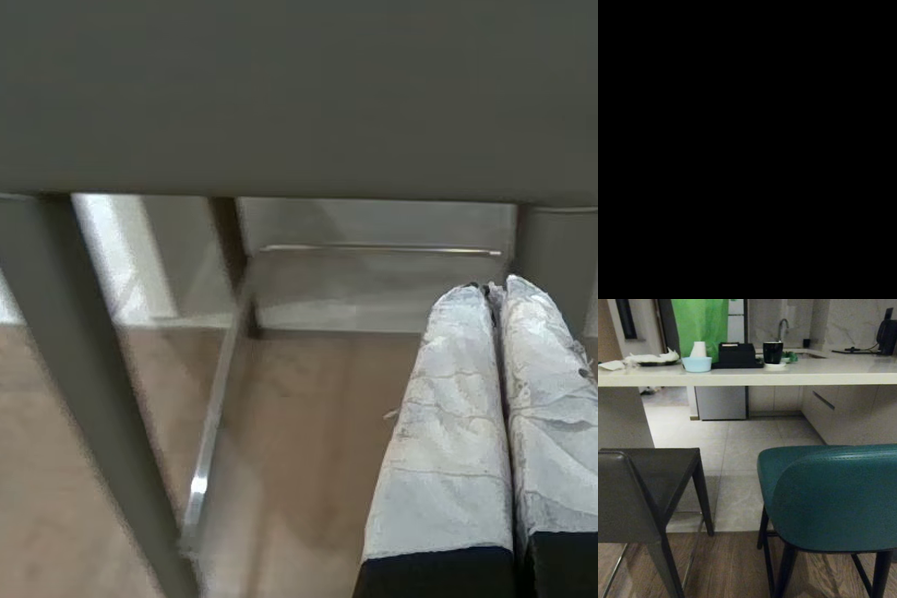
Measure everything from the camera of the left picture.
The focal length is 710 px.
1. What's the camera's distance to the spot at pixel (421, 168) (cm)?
About 36.2 cm.
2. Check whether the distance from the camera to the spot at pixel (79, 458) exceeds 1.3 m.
no
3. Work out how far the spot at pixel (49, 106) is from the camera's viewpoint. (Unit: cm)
38.1 cm.
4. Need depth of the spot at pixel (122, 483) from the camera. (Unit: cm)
Close to 61.0 cm.
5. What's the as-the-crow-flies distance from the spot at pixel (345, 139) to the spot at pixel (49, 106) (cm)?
Best guess: 14.6 cm.
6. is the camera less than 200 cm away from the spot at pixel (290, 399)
yes
